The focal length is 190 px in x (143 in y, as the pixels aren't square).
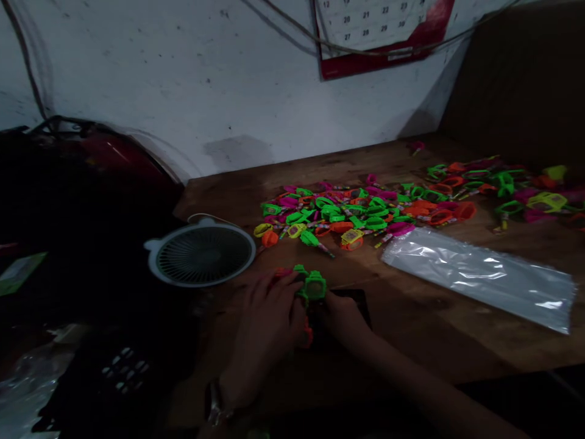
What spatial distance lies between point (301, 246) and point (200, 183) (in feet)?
2.162

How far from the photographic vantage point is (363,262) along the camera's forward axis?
0.411m

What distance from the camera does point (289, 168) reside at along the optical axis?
2.706 ft

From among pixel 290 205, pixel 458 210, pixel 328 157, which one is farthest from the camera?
pixel 328 157

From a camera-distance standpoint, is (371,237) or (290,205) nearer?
(371,237)

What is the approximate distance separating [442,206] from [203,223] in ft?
1.821

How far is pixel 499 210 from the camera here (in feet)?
1.347

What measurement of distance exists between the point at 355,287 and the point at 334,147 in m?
0.752

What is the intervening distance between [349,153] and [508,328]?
0.816 m

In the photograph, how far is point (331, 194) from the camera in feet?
1.814

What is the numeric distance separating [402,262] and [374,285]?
90 mm

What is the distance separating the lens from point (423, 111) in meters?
0.707

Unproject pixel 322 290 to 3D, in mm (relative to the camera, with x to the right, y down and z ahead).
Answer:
(50, 152, 304)

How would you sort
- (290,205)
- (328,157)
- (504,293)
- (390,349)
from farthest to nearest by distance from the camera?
1. (328,157)
2. (290,205)
3. (504,293)
4. (390,349)

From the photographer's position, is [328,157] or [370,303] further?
[328,157]

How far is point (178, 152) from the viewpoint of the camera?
31.39 inches

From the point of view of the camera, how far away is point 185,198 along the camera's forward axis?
808mm

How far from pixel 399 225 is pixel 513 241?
0.740 feet

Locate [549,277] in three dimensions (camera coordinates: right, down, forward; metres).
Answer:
(0.458, 0.138, 0.299)

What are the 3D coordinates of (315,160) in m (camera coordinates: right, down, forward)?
(0.105, -0.339, 0.832)

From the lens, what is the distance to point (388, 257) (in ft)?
1.312

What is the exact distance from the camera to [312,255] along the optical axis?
45.9 cm
